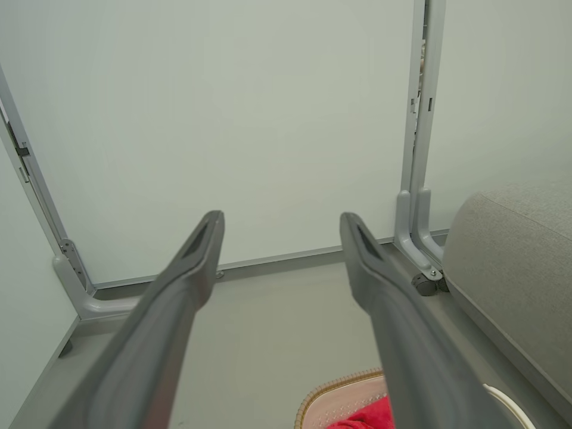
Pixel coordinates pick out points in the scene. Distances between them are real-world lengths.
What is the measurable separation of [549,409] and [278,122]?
2.629 feet

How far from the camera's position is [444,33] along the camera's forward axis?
0.716 m

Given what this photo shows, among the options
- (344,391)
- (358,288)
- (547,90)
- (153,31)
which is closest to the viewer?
(358,288)

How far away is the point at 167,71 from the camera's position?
637mm

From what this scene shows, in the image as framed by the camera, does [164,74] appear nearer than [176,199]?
Yes

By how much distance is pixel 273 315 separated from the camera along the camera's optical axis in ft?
2.598

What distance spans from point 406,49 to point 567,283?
0.600 metres

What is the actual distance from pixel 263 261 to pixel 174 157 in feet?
1.312

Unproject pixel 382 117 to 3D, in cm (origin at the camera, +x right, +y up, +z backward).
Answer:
(25.9, 25.9, -78.2)

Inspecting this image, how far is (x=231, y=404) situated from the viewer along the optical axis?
1.932ft

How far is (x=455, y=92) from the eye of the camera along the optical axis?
2.576 feet

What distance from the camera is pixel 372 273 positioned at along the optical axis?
0.272ft

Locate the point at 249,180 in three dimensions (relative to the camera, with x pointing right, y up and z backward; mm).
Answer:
(-97, 91, -785)

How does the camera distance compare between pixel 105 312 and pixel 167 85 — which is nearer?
pixel 167 85

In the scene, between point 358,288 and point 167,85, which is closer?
point 358,288

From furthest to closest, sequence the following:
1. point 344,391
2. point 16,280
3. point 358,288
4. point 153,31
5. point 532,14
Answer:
point 532,14 → point 153,31 → point 16,280 → point 344,391 → point 358,288

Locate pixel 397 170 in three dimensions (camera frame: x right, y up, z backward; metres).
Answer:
(0.321, 0.129, -0.854)

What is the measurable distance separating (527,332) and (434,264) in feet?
1.131

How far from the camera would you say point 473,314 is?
0.644 meters

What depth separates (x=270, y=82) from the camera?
69.1 cm

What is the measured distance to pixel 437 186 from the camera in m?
0.900

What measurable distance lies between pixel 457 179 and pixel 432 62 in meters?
0.357

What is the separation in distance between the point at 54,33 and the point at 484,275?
1.011m
